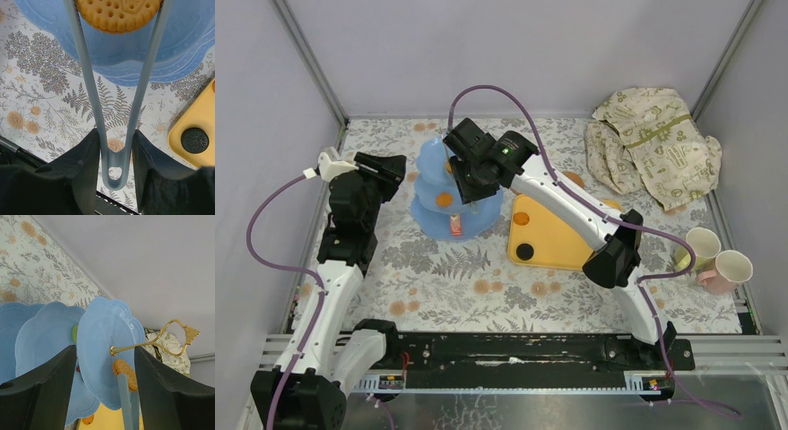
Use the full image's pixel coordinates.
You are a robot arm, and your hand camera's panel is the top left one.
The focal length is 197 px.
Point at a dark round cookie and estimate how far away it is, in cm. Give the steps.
Pixel: (194, 140)
Opposite edges: (180, 140), (209, 140)
Span in pixels = 209 - 180 = 29 px
True span ≈ 4.7 cm
Depth = focal length · true span / span in pixels = 197 · 4.7 / 29 = 31.9 cm
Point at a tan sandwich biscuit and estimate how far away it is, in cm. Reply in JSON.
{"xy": [118, 13], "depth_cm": 9.8}
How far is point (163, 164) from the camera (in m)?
0.079
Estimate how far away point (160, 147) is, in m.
0.367
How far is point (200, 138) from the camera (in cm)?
33.2
